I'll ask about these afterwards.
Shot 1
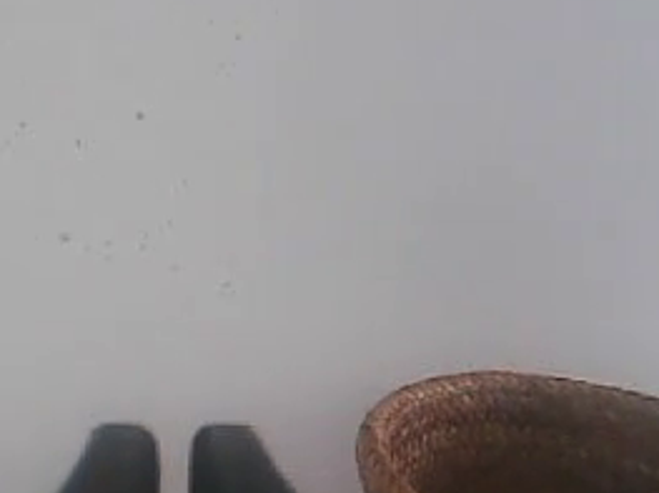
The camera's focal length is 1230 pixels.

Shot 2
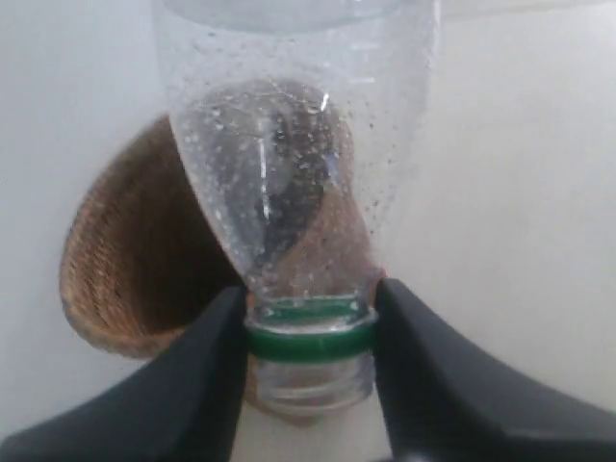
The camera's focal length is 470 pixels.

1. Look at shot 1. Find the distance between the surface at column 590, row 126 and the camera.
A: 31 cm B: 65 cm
B
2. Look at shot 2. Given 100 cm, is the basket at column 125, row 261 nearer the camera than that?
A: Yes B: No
A
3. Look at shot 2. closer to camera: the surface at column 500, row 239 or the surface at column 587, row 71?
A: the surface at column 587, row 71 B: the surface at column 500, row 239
B
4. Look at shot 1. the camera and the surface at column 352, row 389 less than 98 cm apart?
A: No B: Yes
B
